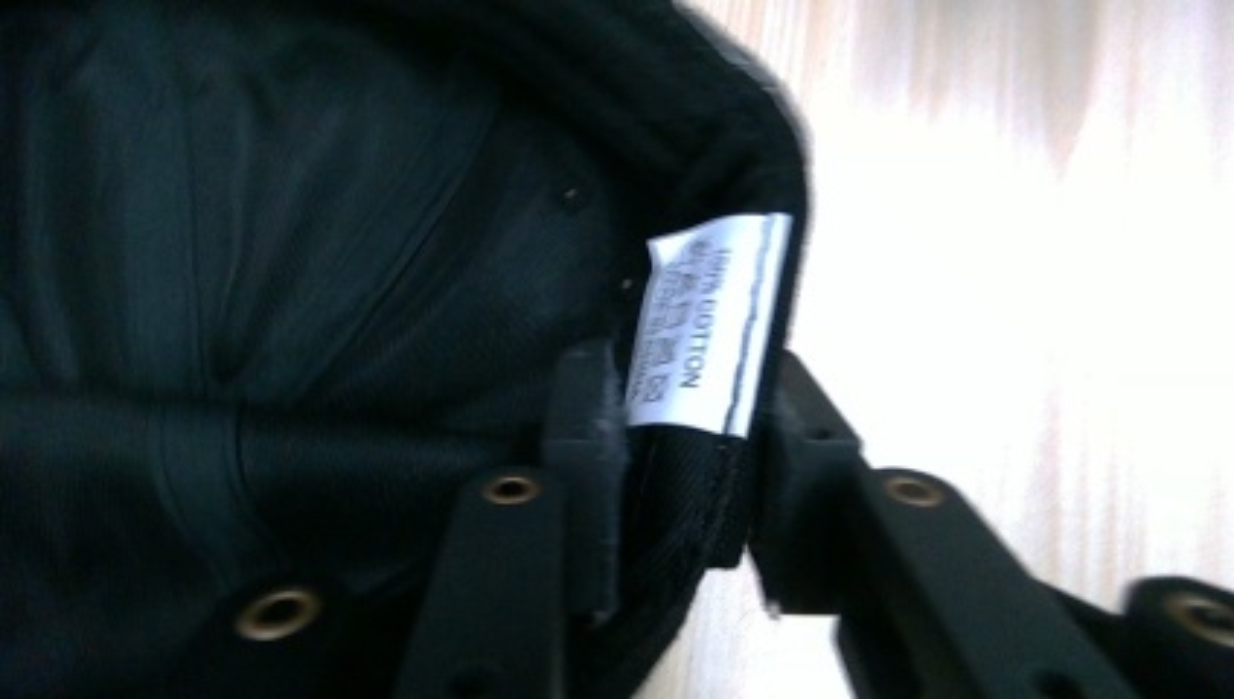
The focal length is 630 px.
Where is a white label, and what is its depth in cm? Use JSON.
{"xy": [708, 301], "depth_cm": 8.8}
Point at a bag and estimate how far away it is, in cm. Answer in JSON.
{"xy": [341, 196], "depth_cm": 14.5}
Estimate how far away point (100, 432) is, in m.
0.12
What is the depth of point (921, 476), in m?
0.07
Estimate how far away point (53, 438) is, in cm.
11.8
